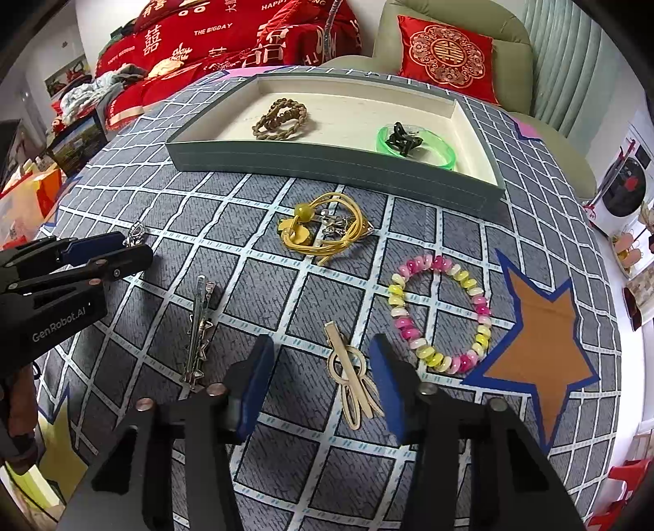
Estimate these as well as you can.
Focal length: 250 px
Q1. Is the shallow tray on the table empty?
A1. No, it isn't.

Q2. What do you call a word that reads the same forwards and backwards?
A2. It is called a palindrome.

Q3. Can you estimate how far the point at [494, 240] is from the cream hairpin at [351, 375]? Tell me briefly.
A3. approx 149 mm

Q4. depth from camera for the cream hairpin at [351, 375]
Answer in a sentence.
A4. Its depth is about 117 mm.

Q5. how far away is the point at [173, 221] from the camera in this shot
Answer in a sentence.
A5. It's about 169 mm away.

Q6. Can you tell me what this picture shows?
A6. A gripper reaches over a table with a grey checked cloth, where bracelets, hair ties and a clip lie around a shallow tray, with red bedding or cushions and a green chair behind.

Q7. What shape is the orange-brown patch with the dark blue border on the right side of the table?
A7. A star.

Q8. how far is it the point at [173, 221] to the point at [260, 172]
Tell me briefly.
A8. Looks like 81 mm.

